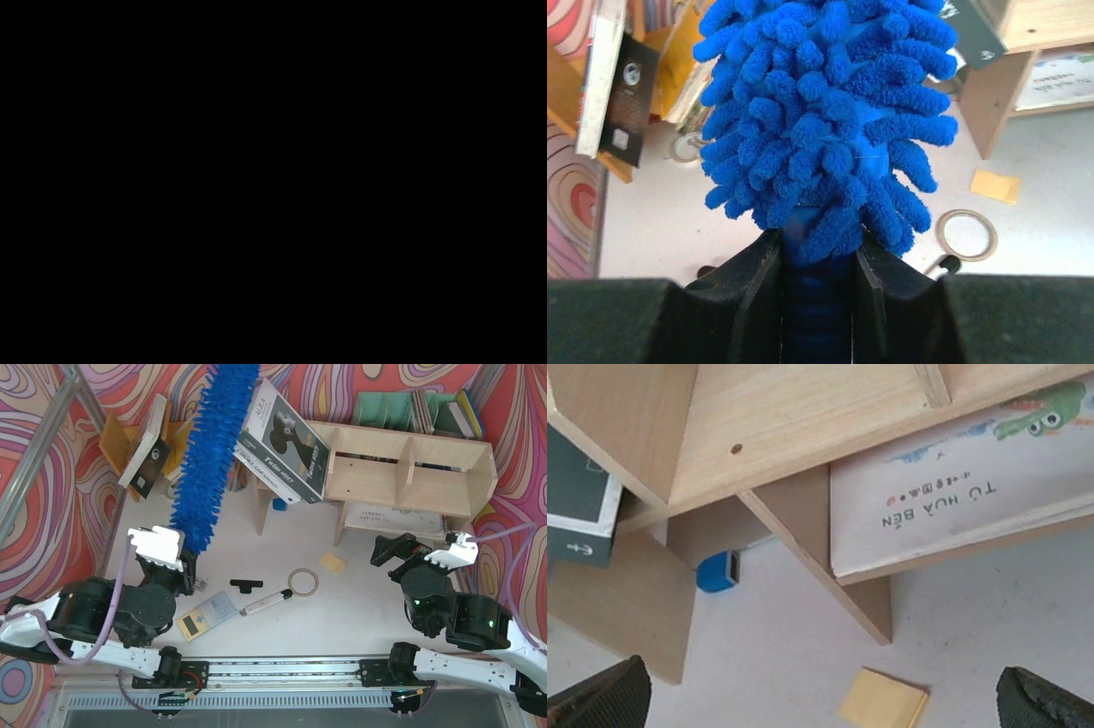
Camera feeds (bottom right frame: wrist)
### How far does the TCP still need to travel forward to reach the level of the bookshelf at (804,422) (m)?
around 0.216 m

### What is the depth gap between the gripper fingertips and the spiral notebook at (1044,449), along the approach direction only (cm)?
around 24.5 cm

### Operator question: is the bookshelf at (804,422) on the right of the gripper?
no

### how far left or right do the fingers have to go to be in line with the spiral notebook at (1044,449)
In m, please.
right: 0.145 m

